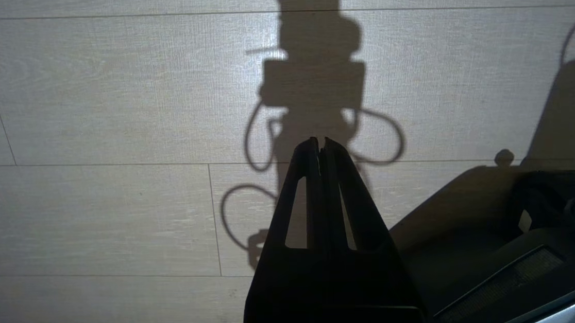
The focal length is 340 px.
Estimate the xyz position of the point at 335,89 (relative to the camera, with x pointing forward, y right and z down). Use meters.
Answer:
(0.437, 0.062, -0.094)

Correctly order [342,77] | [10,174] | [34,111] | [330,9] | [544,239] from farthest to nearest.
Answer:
1. [10,174]
2. [34,111]
3. [342,77]
4. [330,9]
5. [544,239]

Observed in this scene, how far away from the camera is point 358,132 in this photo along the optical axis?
45.5 centimetres

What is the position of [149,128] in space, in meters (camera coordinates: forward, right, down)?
(0.461, -0.189, -0.045)

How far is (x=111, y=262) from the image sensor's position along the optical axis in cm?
54.2

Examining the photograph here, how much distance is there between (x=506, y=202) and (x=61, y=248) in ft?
2.260

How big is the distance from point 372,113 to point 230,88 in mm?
190

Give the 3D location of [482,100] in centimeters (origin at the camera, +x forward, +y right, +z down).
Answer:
(43.5, 25.5, -8.1)

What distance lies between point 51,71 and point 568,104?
68.1 cm

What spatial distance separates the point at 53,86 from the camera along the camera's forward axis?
447 millimetres

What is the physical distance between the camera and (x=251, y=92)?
1.446 feet

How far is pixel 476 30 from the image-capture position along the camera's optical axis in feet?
1.336

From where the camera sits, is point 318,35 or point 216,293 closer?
point 318,35

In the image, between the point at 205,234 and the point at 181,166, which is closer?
the point at 181,166

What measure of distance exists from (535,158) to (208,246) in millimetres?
491

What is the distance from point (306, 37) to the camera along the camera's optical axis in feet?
1.365

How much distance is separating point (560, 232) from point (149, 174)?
1.593 feet

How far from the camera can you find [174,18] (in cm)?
41.3

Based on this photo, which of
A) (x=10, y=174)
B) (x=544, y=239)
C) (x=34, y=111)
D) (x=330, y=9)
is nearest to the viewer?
(x=544, y=239)

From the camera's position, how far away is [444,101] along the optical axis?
0.437 meters

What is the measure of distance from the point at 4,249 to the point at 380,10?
673 mm

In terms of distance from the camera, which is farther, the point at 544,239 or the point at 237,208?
the point at 237,208

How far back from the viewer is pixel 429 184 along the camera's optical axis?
0.477 metres
